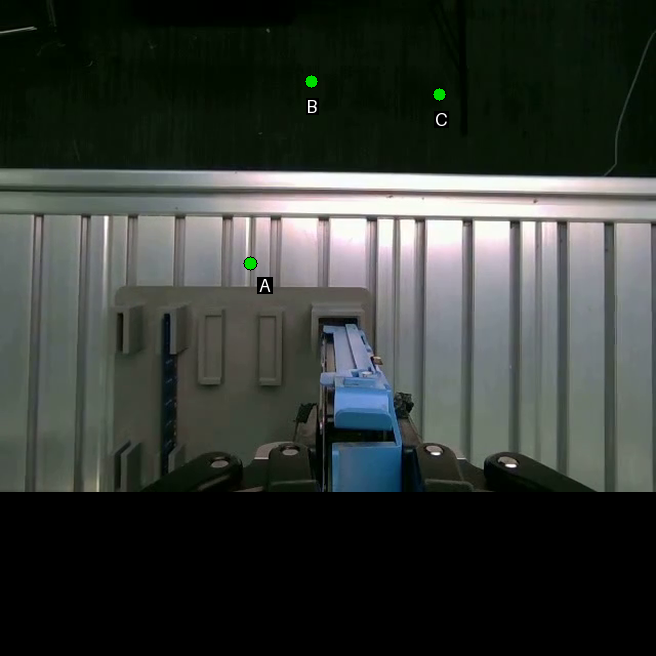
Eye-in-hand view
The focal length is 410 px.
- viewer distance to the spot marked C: 114.6 centimetres
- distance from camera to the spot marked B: 115.1 centimetres
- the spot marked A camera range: 33.2 centimetres
